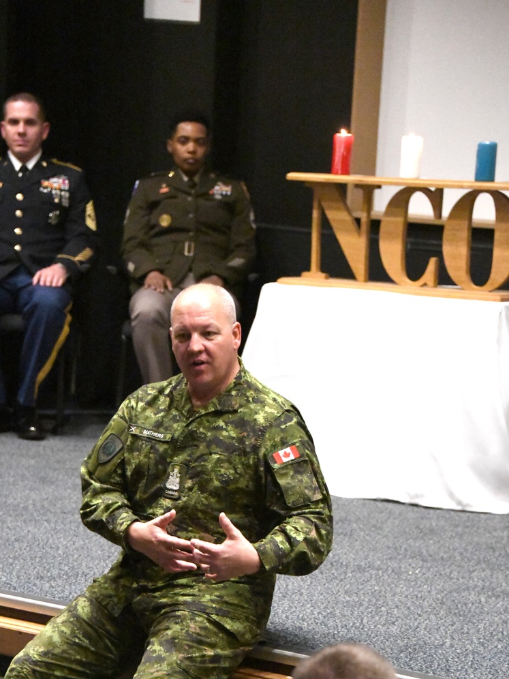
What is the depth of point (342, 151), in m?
8.039
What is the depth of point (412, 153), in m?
7.848
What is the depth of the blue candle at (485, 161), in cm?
771.9
